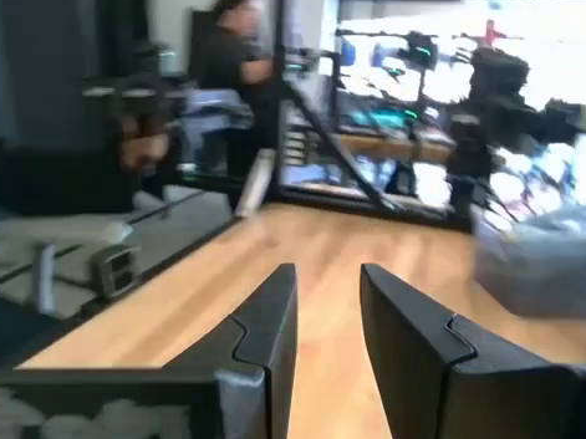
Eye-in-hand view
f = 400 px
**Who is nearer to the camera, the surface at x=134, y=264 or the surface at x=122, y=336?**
The surface at x=122, y=336.

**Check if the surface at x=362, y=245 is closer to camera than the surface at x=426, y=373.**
No.

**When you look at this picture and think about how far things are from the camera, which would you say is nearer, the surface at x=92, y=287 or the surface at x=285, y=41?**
The surface at x=92, y=287.

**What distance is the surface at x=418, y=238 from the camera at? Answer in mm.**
680 mm.

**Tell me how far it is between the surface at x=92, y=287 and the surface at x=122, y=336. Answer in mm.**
78 mm.

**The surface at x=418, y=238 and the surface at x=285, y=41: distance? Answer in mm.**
431 mm.

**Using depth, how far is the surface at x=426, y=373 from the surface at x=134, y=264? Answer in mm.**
445 mm.

